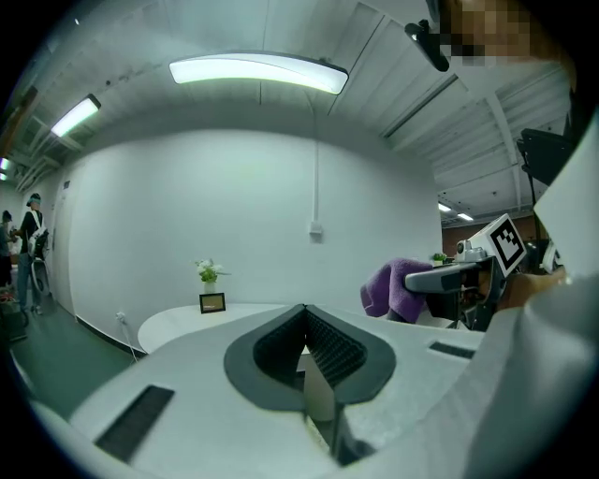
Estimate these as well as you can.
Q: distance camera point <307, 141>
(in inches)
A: Approximately 43.9 in.
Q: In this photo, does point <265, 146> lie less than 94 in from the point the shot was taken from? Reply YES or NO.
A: YES
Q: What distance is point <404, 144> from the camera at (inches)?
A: Around 48.6 in.
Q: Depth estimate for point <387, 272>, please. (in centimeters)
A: 19.1 cm or so.
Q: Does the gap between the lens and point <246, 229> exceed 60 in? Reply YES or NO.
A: NO
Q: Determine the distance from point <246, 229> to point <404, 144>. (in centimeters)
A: Around 190.0 cm.
